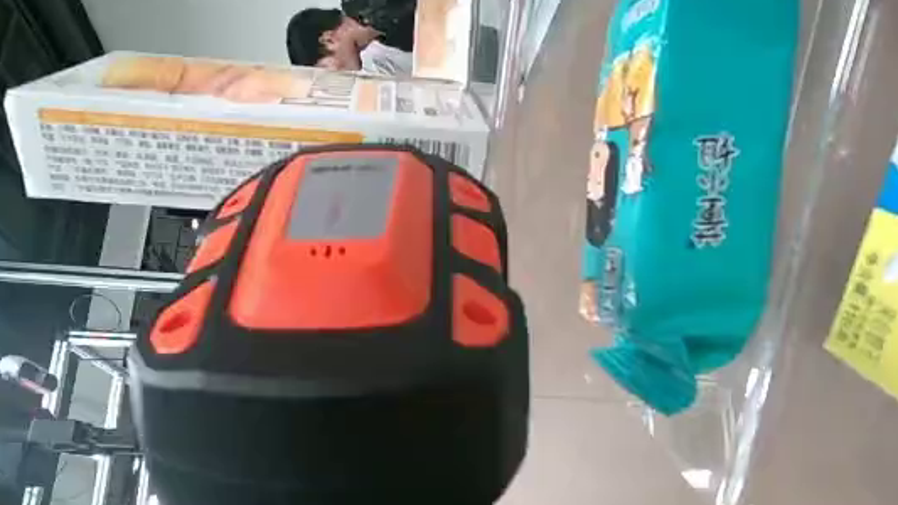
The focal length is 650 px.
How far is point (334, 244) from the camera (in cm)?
9.5
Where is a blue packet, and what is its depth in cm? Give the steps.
Location: (700, 46)
Endpoints: (595, 141), (781, 164)
Size in pixels = √((781 − 595)² + (164 − 141)²) = 187 px
Real size ≈ 4.5 cm
Depth = focal length × real size / size in pixels = 650 × 4.5 / 187 = 15.6 cm
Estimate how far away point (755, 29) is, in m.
0.146
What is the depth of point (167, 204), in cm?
22.0
